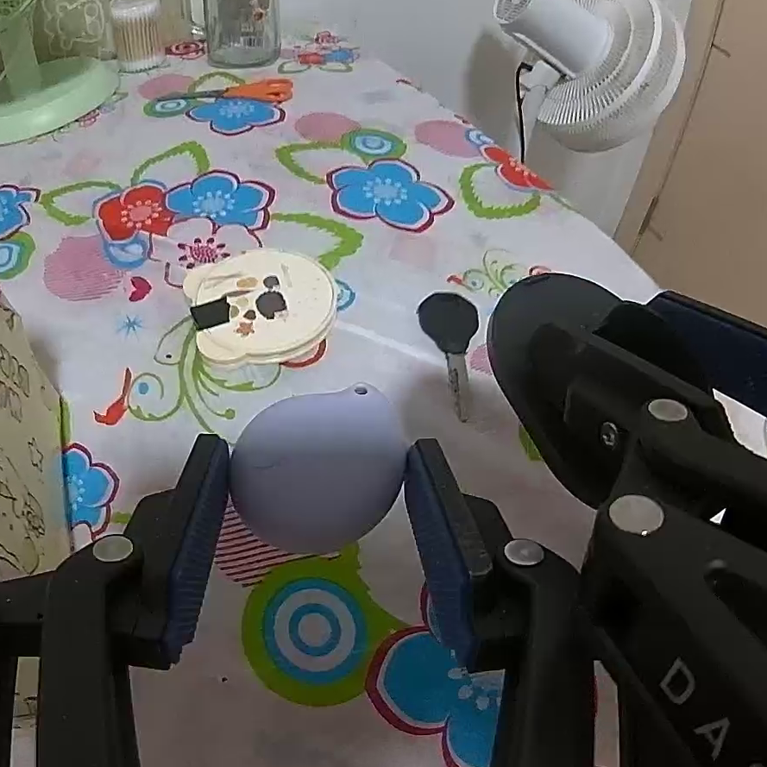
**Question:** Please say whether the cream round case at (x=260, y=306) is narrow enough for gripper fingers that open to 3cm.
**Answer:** No

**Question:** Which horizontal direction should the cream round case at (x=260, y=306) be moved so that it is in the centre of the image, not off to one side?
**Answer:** Right

